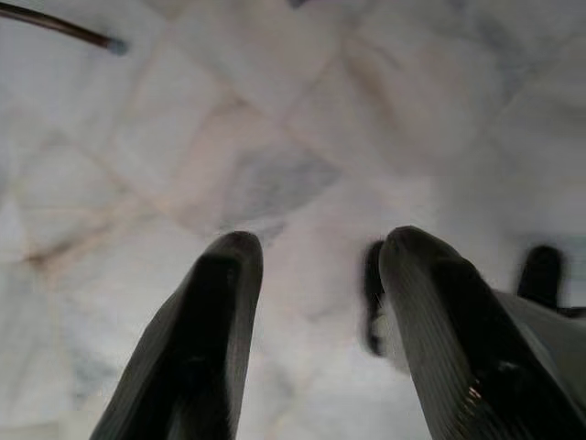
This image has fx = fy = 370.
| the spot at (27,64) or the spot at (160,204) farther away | The spot at (27,64) |
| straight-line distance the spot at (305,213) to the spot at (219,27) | 44.8 cm |
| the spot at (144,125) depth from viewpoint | 75.3 cm |
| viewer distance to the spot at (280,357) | 66.2 cm |
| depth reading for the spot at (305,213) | 65.6 cm |
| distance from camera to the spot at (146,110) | 76.0 cm |
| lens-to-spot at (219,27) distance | 78.1 cm |
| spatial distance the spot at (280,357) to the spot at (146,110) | 55.5 cm |
